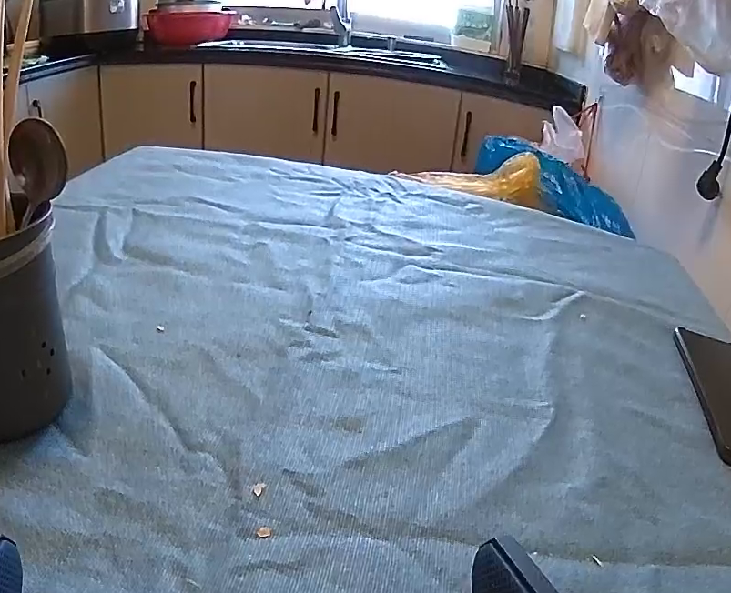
- measured depth of point (25, 492): 19.5 centimetres.
- measured depth of point (625, 111): 108.8 centimetres.
- measured depth of point (633, 447): 29.8 centimetres.
- measured depth of point (63, 495): 19.9 centimetres.
- measured depth of point (117, 213): 46.8 centimetres.
- measured depth of point (379, 92): 149.1 centimetres.
- point (445, 359) camera range: 34.3 centimetres.
